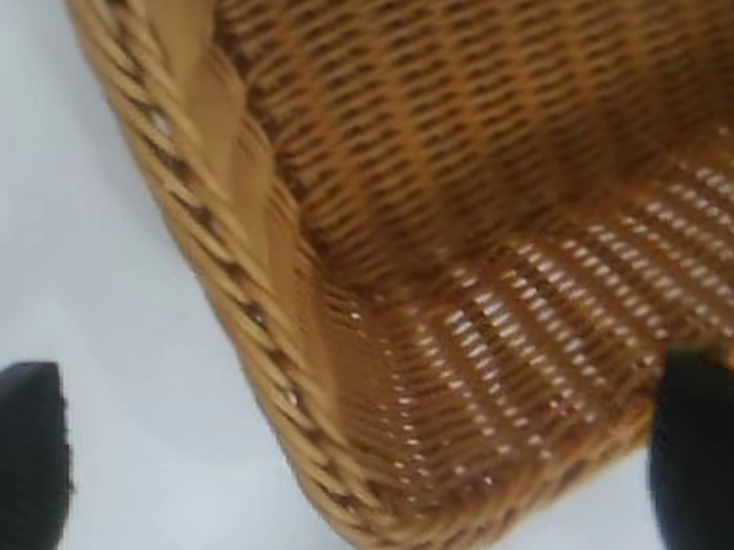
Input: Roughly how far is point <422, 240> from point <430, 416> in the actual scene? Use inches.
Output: 2.4 inches.
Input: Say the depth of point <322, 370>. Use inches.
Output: 10.2 inches.
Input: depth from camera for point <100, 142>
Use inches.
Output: 11.4 inches.
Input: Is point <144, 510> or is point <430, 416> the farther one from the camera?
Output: Point <144, 510>.
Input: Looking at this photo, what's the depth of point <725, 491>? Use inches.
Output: 4.1 inches.
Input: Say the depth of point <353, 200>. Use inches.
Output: 11.8 inches.
